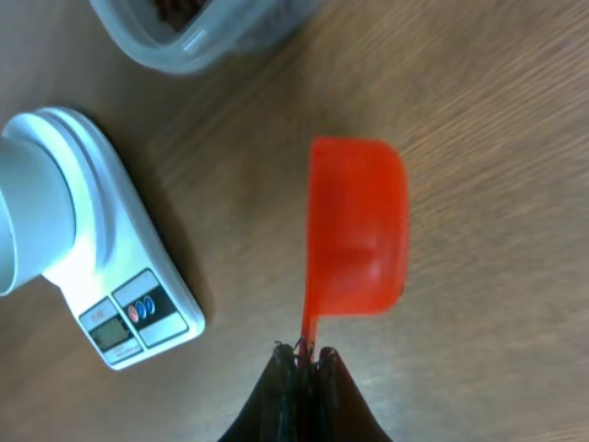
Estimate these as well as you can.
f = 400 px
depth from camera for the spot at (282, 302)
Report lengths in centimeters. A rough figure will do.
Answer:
Approx. 26 cm
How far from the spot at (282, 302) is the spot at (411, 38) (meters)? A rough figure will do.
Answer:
Approx. 0.17 m
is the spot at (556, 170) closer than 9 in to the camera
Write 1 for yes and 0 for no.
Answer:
1
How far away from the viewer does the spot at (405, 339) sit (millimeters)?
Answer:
Approx. 215 mm
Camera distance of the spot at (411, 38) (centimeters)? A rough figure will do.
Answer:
Approx. 18 cm
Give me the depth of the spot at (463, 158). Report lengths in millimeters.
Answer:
Approx. 177 mm
